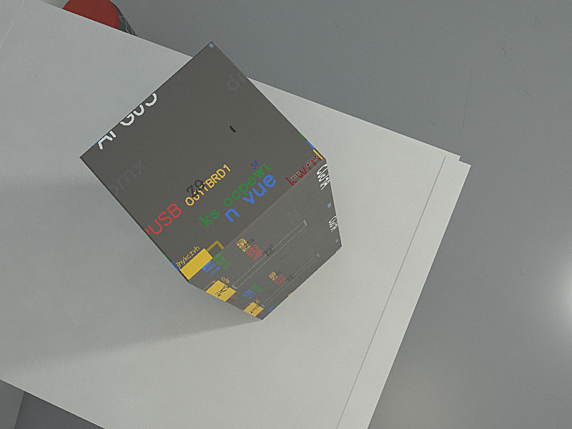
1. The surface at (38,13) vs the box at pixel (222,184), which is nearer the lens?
The closer one is the box at pixel (222,184).
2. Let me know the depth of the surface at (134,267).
Looks like 0.517 m.
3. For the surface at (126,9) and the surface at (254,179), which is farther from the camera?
The surface at (126,9) is more distant.
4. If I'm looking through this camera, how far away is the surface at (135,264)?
Its depth is about 0.518 m.
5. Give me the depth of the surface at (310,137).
Around 0.523 m.
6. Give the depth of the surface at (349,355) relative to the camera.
Around 0.491 m.
